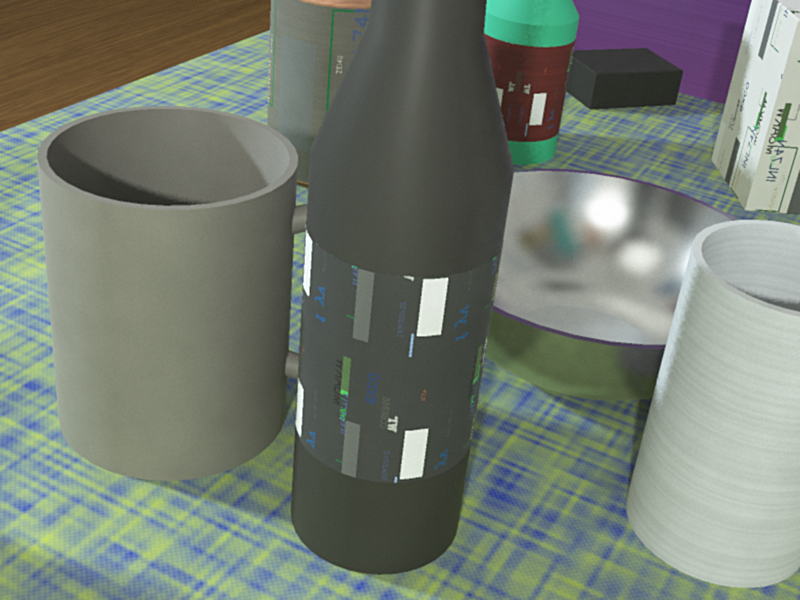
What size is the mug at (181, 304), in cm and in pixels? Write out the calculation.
Physical span ≈ 13.9 cm
Endpoints: (165, 106), (196, 477)
Apparent span = sqrt((196 - 165)^2 + (477 - 106)^2) = 372 px
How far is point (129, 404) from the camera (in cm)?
38.1
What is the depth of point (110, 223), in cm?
34.6
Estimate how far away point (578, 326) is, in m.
0.509
